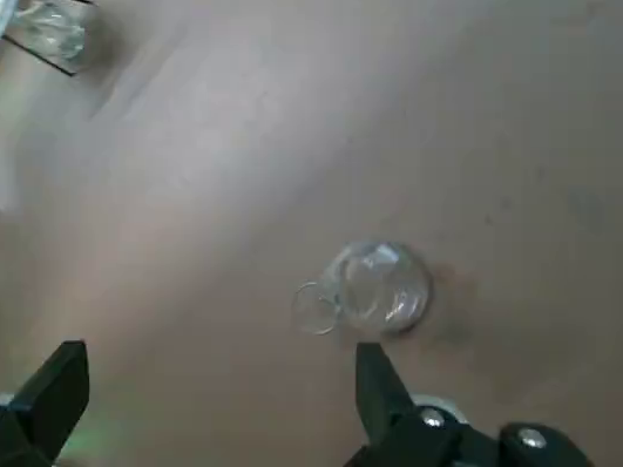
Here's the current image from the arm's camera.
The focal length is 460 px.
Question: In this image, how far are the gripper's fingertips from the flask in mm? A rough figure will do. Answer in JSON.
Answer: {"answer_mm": 305}

